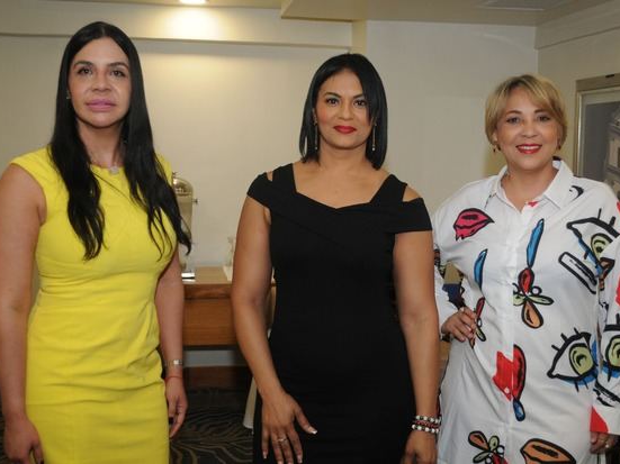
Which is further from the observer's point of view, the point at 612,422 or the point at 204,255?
the point at 204,255

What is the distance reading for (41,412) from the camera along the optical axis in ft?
5.56

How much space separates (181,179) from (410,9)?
1653 mm

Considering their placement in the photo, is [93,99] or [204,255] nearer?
[93,99]

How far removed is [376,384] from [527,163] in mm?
684

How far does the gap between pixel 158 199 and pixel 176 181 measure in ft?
8.22

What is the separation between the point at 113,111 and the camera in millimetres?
1802

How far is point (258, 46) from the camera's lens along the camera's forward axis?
465 centimetres

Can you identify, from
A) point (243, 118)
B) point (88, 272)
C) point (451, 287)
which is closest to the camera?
point (88, 272)

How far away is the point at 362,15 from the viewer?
4154mm

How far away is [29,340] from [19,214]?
298 mm

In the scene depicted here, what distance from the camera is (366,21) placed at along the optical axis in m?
4.25

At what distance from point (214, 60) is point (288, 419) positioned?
3.23m

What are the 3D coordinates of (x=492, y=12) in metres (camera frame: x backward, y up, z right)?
(-4.01, 1.17, 0.97)

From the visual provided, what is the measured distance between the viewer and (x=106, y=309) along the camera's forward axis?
172 cm

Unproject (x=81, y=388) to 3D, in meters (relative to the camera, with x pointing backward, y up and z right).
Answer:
(-1.71, -0.35, -0.52)

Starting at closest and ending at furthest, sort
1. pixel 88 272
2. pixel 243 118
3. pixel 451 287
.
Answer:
pixel 88 272 < pixel 451 287 < pixel 243 118

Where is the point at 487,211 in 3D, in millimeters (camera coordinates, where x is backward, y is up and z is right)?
(-2007, 54, 474)

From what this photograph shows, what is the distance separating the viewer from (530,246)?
1865 millimetres

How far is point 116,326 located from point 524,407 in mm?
1013

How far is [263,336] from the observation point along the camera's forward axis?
6.11 feet

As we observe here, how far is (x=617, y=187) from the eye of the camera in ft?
11.9

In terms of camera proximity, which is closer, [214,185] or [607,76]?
[607,76]
